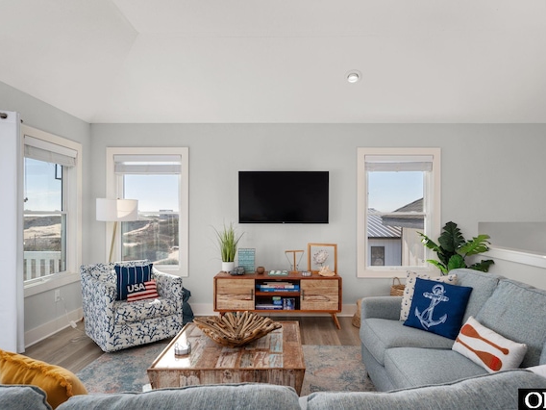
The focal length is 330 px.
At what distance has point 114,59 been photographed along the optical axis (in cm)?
330

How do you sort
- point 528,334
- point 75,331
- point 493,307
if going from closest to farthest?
point 528,334 → point 493,307 → point 75,331

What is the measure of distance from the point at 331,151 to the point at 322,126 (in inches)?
13.1

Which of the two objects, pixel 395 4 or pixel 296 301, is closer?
pixel 395 4

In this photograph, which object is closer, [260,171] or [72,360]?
[72,360]

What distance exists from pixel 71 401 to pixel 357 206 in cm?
372

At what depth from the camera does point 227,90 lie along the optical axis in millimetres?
3675

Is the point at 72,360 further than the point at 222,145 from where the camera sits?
No

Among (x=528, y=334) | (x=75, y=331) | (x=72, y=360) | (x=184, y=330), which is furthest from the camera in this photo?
(x=75, y=331)

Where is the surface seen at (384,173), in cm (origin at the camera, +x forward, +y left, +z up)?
(419, -145, 40)

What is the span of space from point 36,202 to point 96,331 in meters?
1.50

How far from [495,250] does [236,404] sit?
3970mm

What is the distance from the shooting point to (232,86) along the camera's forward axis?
361 centimetres

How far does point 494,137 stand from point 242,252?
3445 mm

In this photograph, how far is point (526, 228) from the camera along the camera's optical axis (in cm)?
467

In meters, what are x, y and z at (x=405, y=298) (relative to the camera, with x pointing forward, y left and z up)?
(2.44, -1.00, -0.70)

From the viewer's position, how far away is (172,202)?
433 cm

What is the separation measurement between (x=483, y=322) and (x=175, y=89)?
353 centimetres

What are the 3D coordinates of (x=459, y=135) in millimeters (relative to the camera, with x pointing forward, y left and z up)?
(4052, -2353, 876)

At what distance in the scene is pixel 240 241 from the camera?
13.7ft

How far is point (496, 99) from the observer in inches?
144

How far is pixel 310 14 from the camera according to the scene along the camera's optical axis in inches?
110

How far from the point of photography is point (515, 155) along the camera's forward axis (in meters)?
4.01
